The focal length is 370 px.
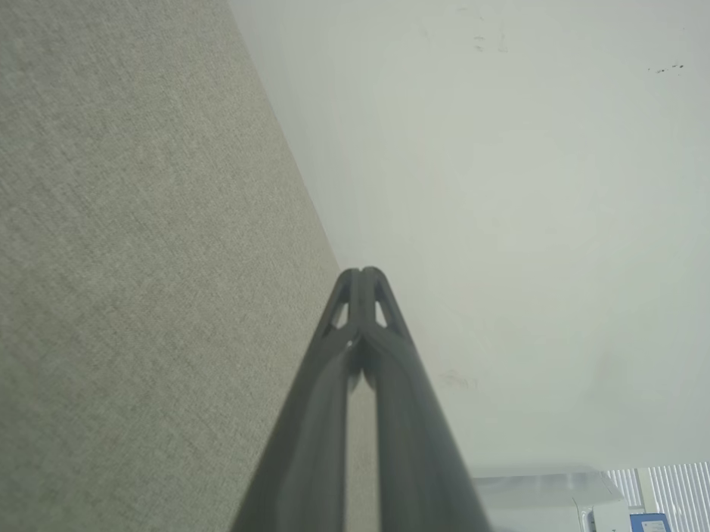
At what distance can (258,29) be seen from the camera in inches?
20.11

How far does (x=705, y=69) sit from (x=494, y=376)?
721 millimetres

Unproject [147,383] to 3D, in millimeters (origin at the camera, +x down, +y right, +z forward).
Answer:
(56, -99, 181)

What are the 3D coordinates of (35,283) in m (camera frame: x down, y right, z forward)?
(0.007, -0.120, 0.141)

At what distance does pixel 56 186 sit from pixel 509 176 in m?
0.60

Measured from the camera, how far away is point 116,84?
7.33 inches

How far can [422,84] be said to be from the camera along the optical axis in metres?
0.53

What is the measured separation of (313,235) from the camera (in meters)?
0.41

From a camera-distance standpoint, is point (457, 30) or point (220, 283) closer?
point (220, 283)

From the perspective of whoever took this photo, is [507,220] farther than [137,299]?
Yes

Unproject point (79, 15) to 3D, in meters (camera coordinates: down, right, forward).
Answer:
(-0.120, -0.132, 0.171)

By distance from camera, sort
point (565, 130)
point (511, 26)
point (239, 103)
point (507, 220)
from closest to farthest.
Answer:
point (239, 103) → point (511, 26) → point (565, 130) → point (507, 220)

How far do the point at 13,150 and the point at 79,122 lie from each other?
0.03 metres

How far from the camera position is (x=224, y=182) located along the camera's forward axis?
0.859ft

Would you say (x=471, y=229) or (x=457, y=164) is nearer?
(x=457, y=164)

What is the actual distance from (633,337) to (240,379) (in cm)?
87.6

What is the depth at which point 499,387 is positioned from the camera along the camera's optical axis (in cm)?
92.0

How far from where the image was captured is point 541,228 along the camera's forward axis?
2.133 ft

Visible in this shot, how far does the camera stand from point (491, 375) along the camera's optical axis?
900 mm

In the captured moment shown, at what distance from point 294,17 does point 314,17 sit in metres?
0.03

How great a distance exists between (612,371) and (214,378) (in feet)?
3.13

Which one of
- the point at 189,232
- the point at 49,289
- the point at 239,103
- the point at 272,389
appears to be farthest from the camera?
the point at 239,103

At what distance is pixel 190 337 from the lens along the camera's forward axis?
21.0 cm
